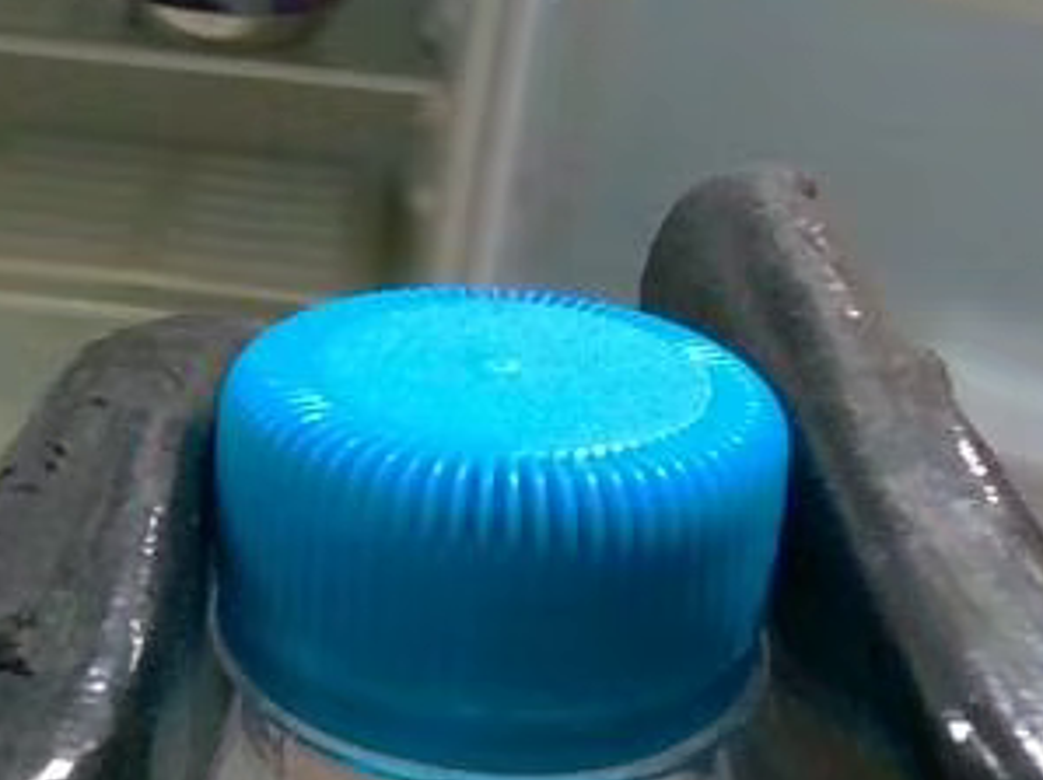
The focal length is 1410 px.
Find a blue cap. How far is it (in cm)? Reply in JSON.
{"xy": [505, 501], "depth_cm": 6.5}
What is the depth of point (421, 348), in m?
0.079
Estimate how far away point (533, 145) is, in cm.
65.8
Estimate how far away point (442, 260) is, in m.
0.824
